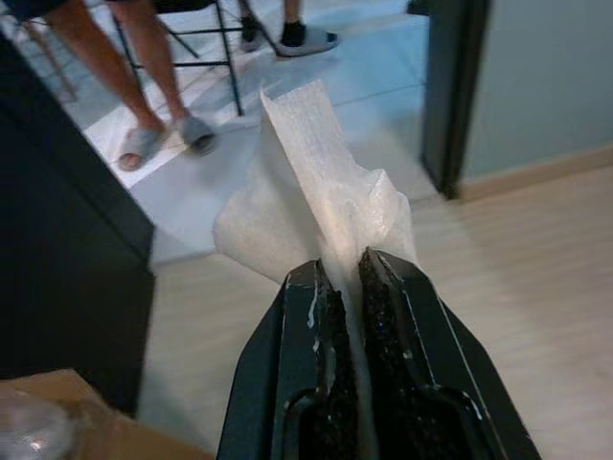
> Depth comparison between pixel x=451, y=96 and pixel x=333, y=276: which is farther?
Pixel x=451, y=96 lies farther out.
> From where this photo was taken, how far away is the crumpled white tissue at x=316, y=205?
9.7 cm or so.
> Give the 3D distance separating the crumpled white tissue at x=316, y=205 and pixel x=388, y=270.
Estimated: 2.6 cm.
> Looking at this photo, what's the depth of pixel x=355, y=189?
It's 10.6 cm away.
